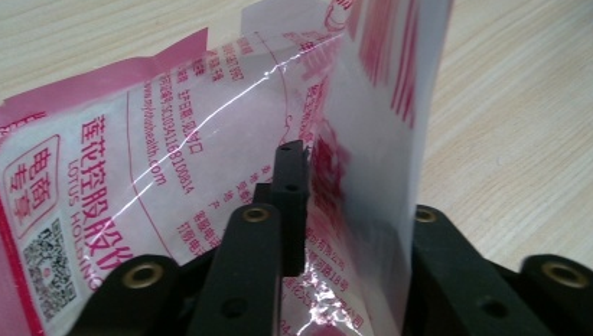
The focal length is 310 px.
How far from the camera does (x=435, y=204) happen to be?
5.36 inches

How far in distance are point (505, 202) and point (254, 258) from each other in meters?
0.129

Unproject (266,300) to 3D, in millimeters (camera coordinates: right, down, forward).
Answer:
(-5, 22, 52)

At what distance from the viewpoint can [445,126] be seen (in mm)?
151

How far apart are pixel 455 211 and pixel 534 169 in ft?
0.162

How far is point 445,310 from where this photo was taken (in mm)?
51

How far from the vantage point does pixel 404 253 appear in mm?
66

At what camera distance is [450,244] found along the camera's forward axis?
65 millimetres

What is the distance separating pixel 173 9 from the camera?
0.526ft

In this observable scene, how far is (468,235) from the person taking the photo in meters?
0.132

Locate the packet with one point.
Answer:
(173, 162)

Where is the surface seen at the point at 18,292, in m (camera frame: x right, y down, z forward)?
(-0.095, 0.043, 0.108)

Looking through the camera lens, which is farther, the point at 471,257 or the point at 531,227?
the point at 531,227

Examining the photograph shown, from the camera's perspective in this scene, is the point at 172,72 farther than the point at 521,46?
No

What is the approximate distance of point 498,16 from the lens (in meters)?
0.183

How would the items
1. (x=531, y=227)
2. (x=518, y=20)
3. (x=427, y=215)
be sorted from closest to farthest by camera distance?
(x=427, y=215)
(x=531, y=227)
(x=518, y=20)

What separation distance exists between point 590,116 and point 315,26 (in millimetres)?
153

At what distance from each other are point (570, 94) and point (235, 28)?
0.597ft
